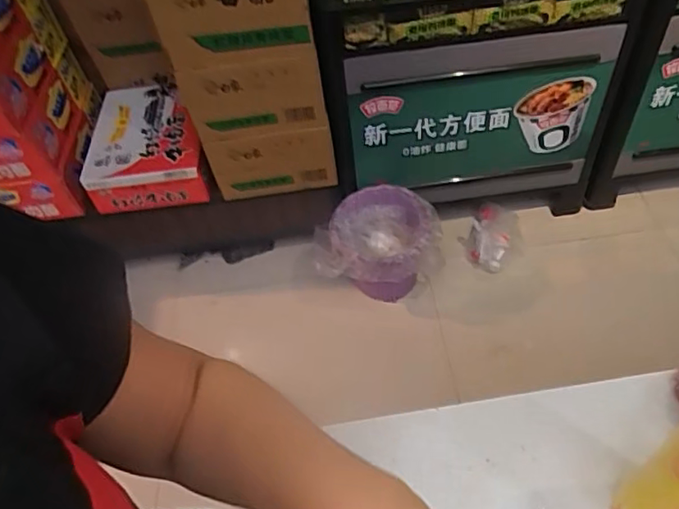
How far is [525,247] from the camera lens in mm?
1662

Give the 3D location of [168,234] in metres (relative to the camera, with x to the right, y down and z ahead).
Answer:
(-0.534, -0.066, 1.842)

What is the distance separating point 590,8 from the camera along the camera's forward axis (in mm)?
1300

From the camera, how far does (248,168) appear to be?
1.590 meters

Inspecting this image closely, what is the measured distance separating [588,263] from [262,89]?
1.022m

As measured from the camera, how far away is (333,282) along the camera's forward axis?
1.822m

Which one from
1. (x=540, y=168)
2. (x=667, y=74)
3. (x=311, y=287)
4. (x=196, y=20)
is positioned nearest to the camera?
(x=196, y=20)

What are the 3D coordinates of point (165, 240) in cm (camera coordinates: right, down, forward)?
(-55.7, -4.6, 188.4)

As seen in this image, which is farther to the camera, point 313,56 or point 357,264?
point 357,264

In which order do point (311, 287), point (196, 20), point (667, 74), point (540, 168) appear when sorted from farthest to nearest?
point (311, 287)
point (540, 168)
point (667, 74)
point (196, 20)

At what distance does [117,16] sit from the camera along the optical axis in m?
1.702

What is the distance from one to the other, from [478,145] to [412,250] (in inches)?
14.45

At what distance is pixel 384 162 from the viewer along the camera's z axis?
5.386 ft

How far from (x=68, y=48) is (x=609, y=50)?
1.516m

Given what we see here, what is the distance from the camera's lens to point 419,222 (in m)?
1.620

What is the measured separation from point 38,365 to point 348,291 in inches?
61.48

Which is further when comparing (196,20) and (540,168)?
(540,168)

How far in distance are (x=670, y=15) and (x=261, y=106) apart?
1.034m

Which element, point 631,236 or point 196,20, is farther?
point 631,236

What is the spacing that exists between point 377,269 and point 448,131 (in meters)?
0.428

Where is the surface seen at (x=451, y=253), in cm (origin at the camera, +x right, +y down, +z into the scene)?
(36.0, -0.3, 180.2)

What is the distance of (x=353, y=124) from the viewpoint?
1.533m

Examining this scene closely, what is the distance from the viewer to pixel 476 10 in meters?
1.306
